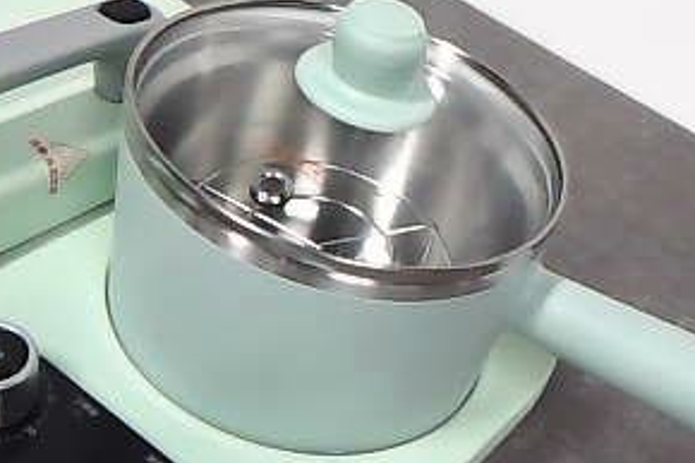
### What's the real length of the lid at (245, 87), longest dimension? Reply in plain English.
Around 15.4 centimeters long.

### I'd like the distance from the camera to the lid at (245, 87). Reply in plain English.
Close to 42.2 centimeters.

